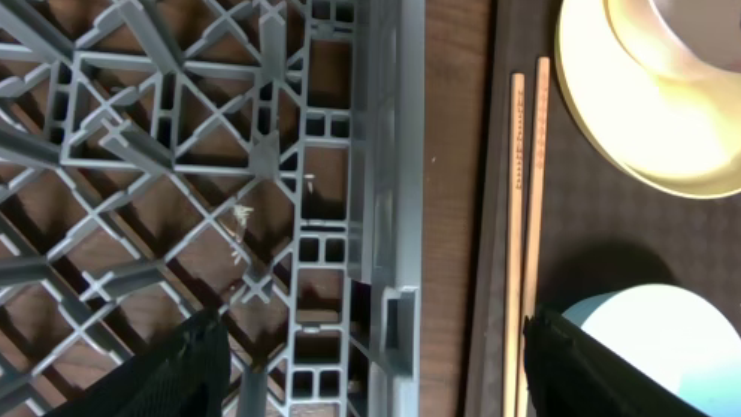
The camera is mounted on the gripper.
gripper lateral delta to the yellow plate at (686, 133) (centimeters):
right 20.9
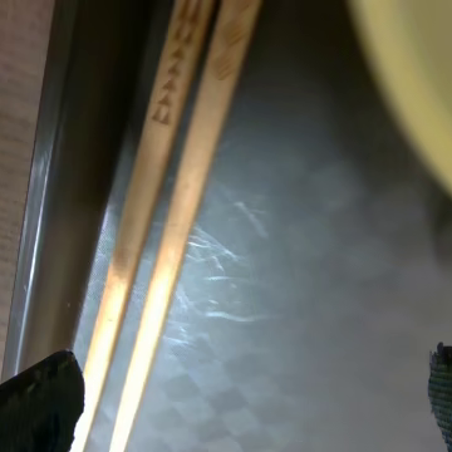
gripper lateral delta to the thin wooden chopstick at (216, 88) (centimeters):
left 0.7
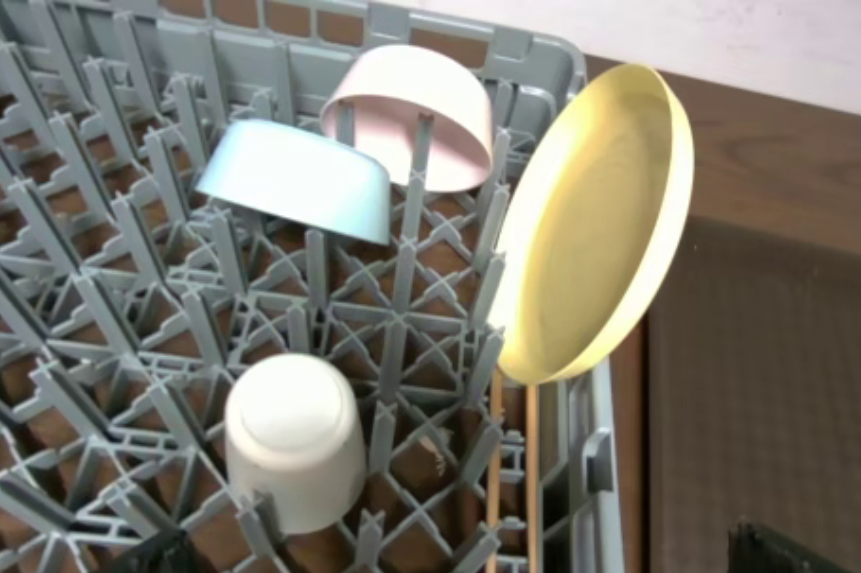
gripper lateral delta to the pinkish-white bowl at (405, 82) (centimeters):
left 3.2
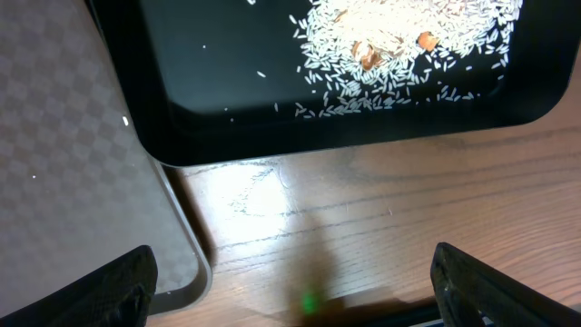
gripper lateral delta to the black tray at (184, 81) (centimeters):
left 7.4
